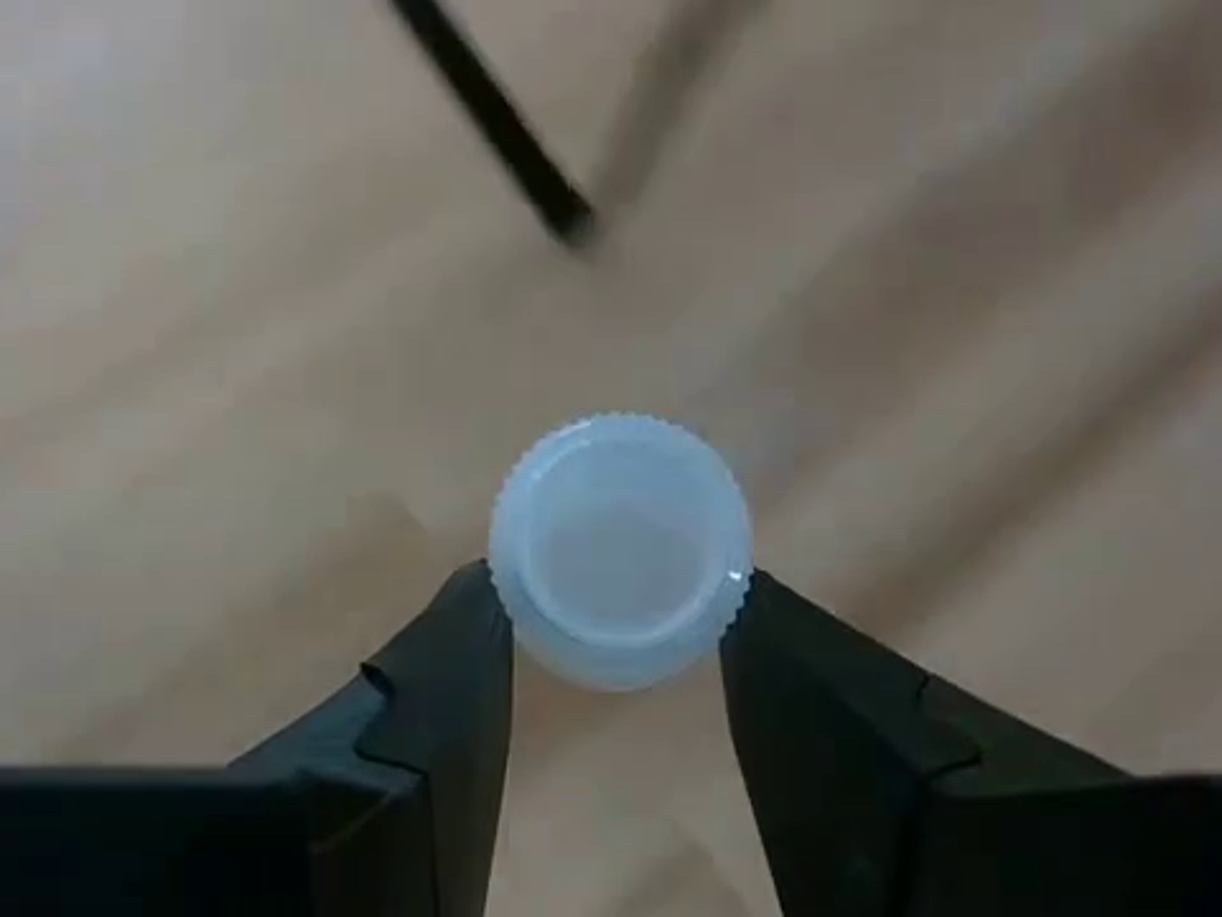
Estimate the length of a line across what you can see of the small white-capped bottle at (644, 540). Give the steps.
Real size: about 3.0 cm
Endpoints: (503, 601), (742, 498)
Size in the image = sqrt((742 - 503)^2 + (601 - 498)^2) = 260 px
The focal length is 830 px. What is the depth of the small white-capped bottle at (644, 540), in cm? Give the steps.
Distance = focal length * real size / size in the image = 830 * 3.0 / 260 = 9.6 cm
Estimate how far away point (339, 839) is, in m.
0.04
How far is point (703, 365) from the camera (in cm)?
21.3
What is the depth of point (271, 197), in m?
0.19
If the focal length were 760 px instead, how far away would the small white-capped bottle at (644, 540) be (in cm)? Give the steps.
Distance = focal length * real size / size in the image = 760 * 3.0 / 260 = 8.8 cm
